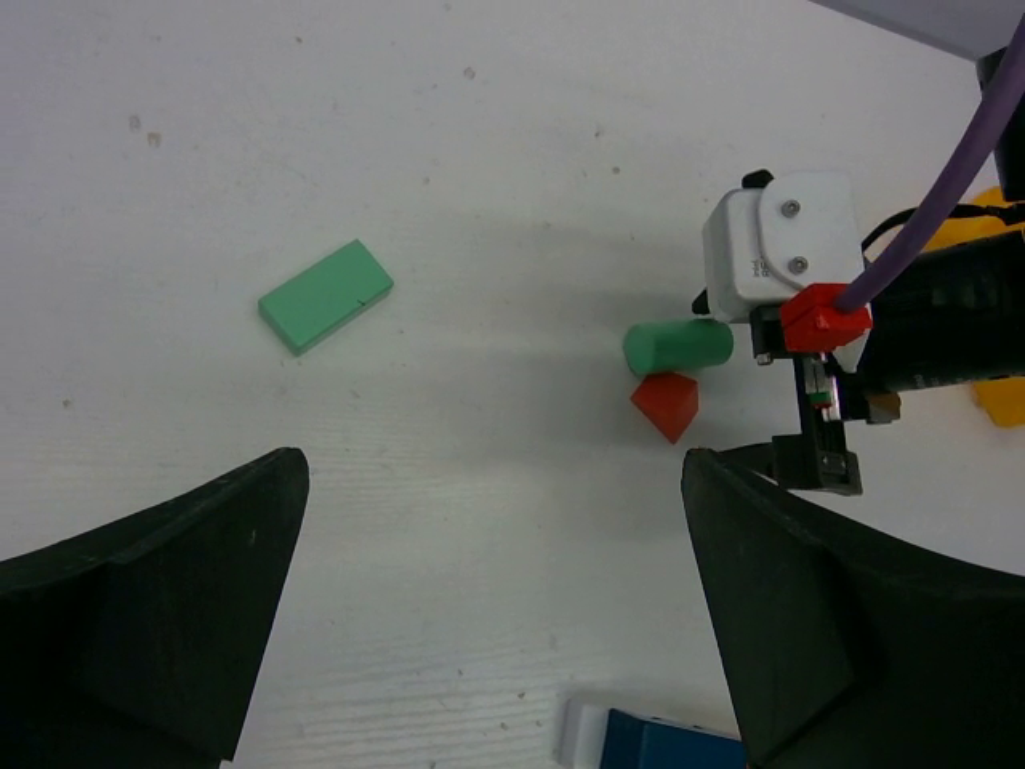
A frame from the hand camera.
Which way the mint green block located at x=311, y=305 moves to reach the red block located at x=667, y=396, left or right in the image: right.
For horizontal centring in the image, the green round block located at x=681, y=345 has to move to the left.
